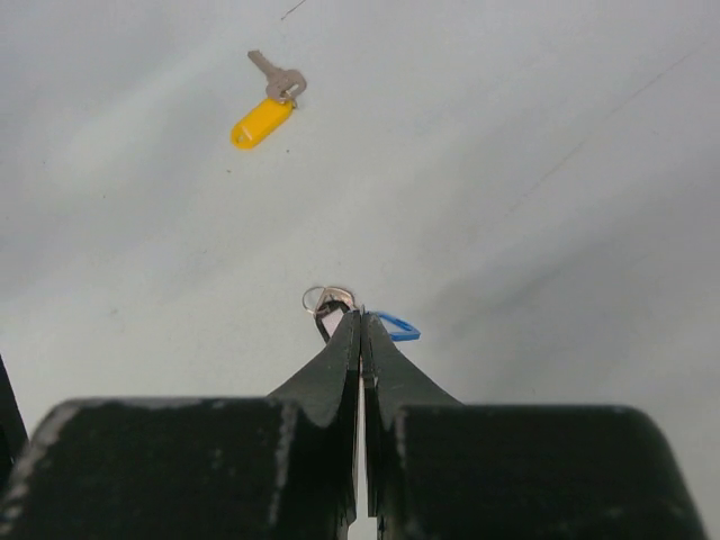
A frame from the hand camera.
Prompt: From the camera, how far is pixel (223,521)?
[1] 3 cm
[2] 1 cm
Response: 1

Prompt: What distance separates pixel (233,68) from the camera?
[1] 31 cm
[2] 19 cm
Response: 1

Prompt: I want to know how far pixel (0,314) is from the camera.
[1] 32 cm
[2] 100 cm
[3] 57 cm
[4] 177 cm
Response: 1

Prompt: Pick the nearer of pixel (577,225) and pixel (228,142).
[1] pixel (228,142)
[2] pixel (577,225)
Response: 2

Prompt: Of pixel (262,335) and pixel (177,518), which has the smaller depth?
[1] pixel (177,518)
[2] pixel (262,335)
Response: 1

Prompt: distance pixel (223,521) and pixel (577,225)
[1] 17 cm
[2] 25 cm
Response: 2

